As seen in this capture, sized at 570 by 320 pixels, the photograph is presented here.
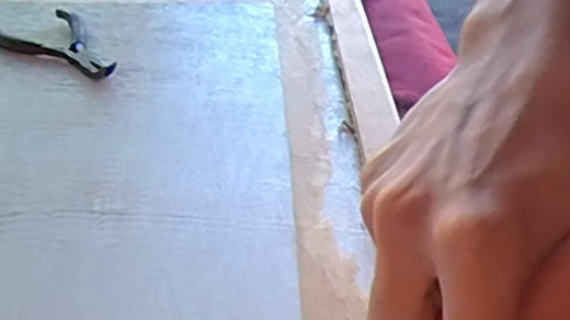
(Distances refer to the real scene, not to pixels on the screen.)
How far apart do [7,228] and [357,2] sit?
329 mm

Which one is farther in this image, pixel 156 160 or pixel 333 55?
pixel 333 55

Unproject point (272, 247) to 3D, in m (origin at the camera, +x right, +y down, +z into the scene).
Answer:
(-0.006, 0.038, 0.305)

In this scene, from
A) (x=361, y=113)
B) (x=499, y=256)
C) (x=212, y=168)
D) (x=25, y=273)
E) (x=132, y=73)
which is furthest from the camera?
(x=132, y=73)

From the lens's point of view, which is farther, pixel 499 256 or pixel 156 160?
pixel 156 160

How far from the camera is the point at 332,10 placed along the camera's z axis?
0.514 m

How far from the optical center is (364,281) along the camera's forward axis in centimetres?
29.0

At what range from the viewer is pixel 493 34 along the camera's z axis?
0.227 m

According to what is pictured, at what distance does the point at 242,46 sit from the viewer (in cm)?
47.2

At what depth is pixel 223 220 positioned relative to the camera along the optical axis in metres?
0.317

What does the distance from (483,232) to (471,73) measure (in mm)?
64

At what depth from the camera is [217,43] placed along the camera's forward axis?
47.2cm

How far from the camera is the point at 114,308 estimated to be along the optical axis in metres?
0.269

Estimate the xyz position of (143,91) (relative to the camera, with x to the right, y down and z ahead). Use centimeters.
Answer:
(-8.5, -4.1, 41.6)

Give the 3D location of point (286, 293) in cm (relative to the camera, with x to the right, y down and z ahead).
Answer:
(0.1, 5.4, 28.1)

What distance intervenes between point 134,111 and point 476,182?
0.249 m

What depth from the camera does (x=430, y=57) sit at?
0.486 meters

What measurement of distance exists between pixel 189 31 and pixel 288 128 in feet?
0.483

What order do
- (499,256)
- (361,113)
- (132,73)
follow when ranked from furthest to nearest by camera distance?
(132,73), (361,113), (499,256)

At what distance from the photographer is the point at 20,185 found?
0.327m

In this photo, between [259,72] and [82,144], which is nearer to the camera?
[82,144]

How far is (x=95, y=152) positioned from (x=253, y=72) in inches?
5.06

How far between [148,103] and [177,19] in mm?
131
